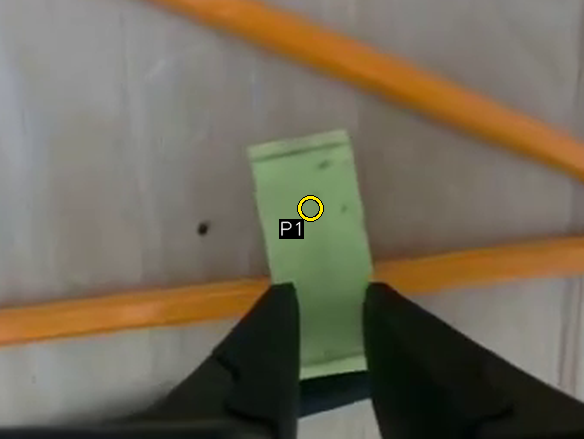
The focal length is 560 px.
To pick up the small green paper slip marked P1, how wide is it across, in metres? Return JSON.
{"answer_m": 0.019}
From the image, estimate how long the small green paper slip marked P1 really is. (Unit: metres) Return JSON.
{"answer_m": 0.046}
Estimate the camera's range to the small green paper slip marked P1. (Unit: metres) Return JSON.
{"answer_m": 0.105}
